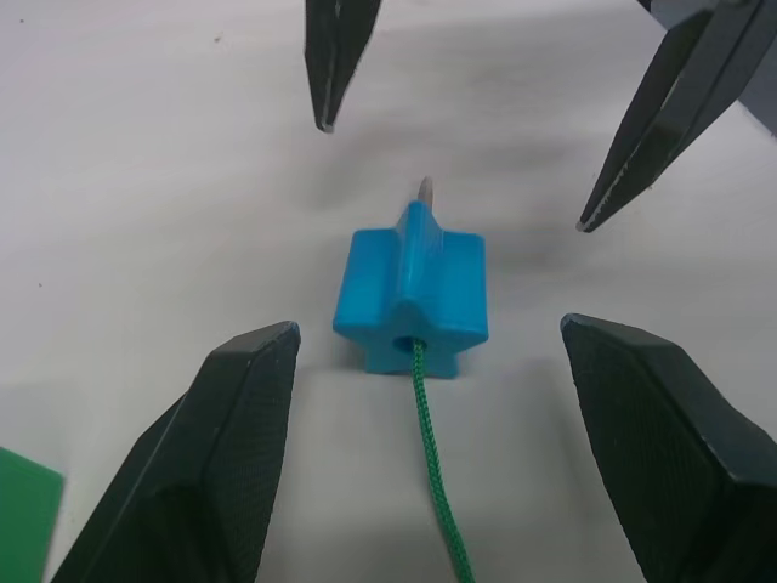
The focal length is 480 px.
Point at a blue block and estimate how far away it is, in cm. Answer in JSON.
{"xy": [413, 290], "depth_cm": 9.5}
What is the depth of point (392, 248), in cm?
11.1
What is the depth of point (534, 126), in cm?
17.4
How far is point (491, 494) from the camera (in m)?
0.096
